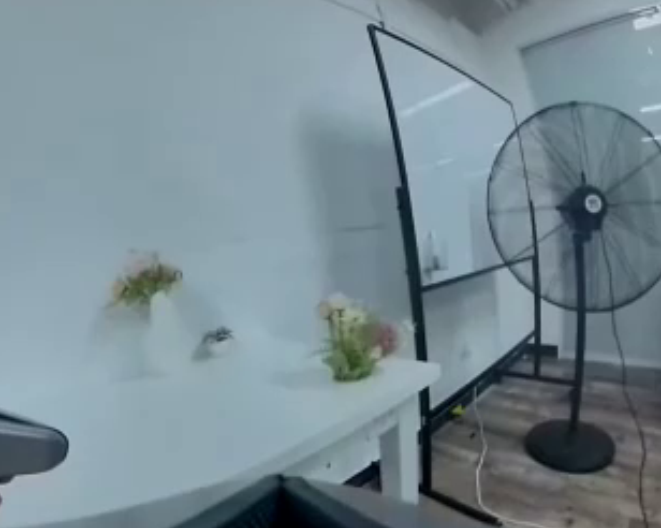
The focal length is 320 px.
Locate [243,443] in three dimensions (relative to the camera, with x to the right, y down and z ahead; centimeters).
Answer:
(-10.9, 22.7, 36.4)

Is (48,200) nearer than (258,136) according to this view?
Yes

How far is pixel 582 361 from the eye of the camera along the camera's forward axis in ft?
3.947

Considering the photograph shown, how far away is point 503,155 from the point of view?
1201 mm

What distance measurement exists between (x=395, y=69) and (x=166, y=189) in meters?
0.846

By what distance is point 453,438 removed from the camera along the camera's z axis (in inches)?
58.57

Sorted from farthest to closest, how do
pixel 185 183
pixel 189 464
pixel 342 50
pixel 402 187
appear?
pixel 342 50 → pixel 402 187 → pixel 185 183 → pixel 189 464

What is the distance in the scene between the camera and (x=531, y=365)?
2.193 meters

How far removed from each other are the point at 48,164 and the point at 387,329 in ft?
2.911

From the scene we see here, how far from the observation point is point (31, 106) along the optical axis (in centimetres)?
61.8

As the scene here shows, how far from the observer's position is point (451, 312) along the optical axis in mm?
1707

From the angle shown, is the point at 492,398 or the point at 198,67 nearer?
the point at 198,67

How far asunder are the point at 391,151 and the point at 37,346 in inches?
58.98

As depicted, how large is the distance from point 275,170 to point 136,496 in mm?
993

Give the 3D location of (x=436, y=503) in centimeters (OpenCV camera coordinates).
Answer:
(43.5, 89.5, 102.5)

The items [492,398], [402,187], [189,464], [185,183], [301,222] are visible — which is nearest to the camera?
[189,464]

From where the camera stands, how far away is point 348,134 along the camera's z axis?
131.5 cm

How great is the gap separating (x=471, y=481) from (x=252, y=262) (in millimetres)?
1245

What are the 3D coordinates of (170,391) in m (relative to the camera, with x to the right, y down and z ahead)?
(-0.326, 0.256, 0.579)

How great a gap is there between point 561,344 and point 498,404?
3.394 feet

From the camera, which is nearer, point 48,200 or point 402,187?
point 48,200

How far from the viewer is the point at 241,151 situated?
0.999m

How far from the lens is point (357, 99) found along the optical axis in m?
1.378
